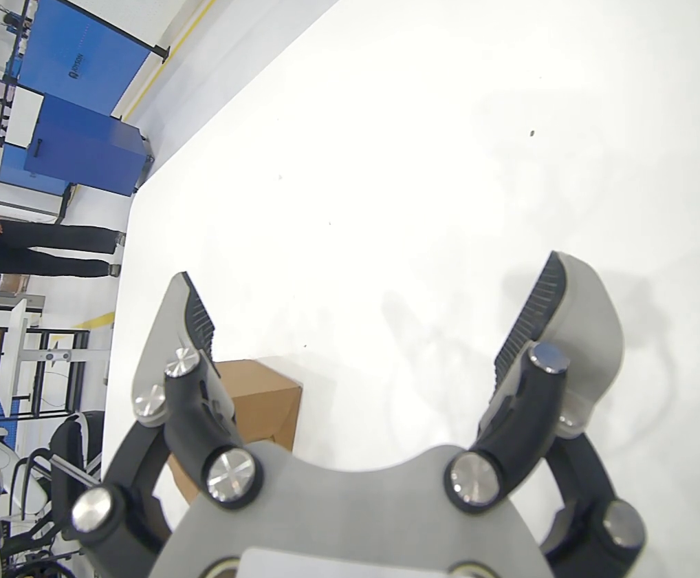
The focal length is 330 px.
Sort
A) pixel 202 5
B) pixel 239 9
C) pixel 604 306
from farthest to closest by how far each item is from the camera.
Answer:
pixel 202 5, pixel 239 9, pixel 604 306

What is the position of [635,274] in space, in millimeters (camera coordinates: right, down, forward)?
(136, -7, 153)

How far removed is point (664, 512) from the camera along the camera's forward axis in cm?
14.0

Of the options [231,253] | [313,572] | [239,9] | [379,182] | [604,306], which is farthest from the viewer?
[239,9]

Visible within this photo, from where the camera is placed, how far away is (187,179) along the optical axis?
546 millimetres

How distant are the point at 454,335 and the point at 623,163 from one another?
0.414ft

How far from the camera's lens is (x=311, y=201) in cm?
32.6

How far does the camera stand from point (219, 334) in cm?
38.8

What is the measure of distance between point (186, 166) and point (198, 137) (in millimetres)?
56

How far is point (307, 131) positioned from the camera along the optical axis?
0.35 m

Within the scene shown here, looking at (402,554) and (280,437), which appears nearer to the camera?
(402,554)

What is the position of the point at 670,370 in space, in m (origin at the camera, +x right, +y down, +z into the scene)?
(0.141, 0.036, 0.143)

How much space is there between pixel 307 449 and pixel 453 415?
0.13 m

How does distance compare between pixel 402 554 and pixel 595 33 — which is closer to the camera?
pixel 402 554

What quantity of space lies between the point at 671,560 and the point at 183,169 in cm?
69.1

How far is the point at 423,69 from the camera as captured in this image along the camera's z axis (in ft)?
0.84

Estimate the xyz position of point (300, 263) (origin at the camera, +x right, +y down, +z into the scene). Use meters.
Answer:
(-0.042, -0.025, 0.317)

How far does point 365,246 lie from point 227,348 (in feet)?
0.68

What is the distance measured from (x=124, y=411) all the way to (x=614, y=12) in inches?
28.75

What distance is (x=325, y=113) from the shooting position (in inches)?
13.22

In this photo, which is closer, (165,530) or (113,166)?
(165,530)

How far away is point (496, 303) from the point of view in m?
0.19

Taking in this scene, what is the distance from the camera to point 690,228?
14.1 centimetres
